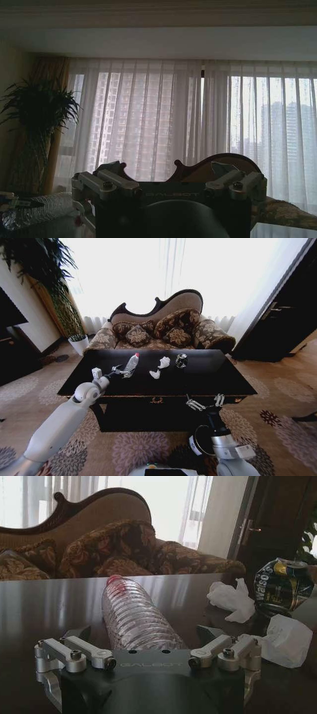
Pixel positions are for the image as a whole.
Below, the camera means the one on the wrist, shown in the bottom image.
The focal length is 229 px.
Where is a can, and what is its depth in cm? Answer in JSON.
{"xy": [284, 585], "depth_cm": 44.9}
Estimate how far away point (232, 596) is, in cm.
39.7
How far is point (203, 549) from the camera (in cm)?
252.5
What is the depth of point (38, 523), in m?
2.057
